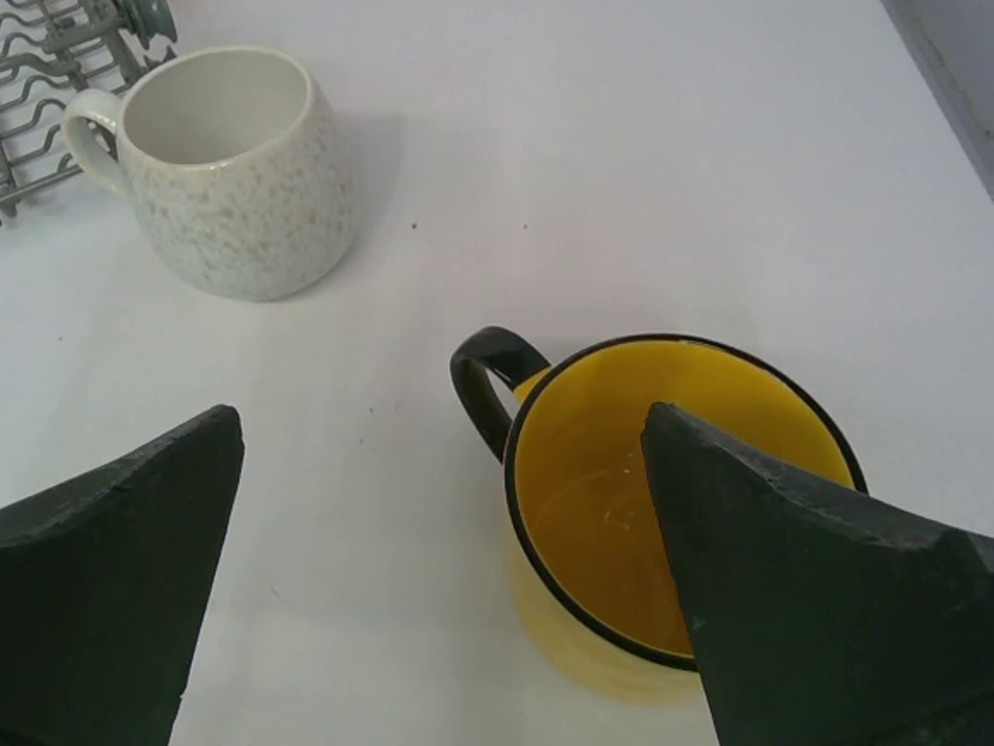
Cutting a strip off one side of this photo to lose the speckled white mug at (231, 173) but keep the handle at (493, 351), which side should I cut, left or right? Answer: left
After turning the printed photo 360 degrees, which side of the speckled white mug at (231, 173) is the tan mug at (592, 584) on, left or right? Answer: right
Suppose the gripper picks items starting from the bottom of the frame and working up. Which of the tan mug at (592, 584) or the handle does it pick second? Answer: the handle
